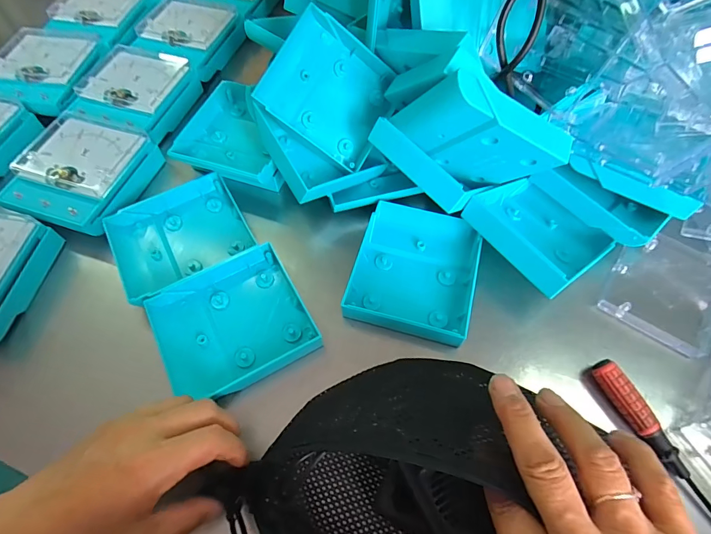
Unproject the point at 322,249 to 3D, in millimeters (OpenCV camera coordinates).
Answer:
(-34, -18, 416)

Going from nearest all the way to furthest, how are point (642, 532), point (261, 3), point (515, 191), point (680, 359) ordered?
point (642, 532) < point (680, 359) < point (515, 191) < point (261, 3)

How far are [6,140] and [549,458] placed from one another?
55.4 cm

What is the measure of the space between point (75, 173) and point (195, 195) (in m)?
0.109

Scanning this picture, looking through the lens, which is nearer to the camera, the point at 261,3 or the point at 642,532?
the point at 642,532

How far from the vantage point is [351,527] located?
271 mm

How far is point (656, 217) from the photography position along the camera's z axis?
0.365 metres

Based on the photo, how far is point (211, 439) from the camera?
9.56 inches

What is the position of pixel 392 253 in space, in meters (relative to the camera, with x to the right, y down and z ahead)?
(0.034, -0.012, 0.370)

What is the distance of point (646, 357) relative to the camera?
330 mm

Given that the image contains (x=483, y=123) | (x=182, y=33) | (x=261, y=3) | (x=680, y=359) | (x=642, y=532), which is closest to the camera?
(x=642, y=532)

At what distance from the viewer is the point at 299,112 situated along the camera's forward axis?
0.374 meters

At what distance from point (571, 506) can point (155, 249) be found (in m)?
0.365

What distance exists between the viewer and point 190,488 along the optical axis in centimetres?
26.0

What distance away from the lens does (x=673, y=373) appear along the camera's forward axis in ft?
1.060

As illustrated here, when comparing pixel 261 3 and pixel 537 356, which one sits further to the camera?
pixel 261 3

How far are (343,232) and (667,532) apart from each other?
32.0cm

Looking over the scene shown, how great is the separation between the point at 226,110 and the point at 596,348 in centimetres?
43.2

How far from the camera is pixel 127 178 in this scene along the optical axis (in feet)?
1.274

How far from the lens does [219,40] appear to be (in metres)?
0.485

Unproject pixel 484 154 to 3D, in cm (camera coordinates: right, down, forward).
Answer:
(10.4, -9.1, 32.3)

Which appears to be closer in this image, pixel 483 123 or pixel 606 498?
pixel 606 498

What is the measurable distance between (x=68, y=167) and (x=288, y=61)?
233mm
